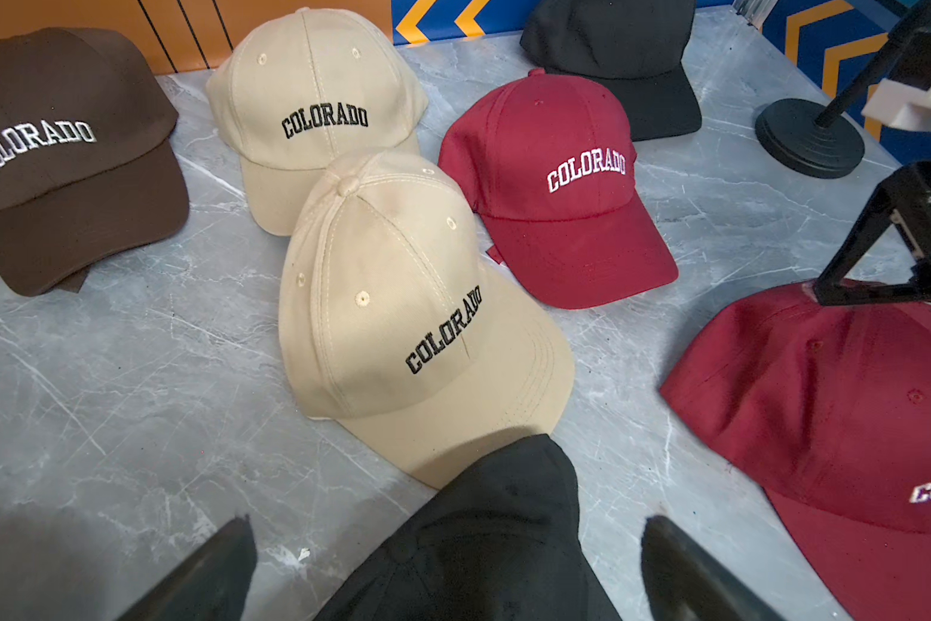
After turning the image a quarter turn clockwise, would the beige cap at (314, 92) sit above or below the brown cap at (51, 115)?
below

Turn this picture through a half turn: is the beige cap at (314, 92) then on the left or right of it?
right

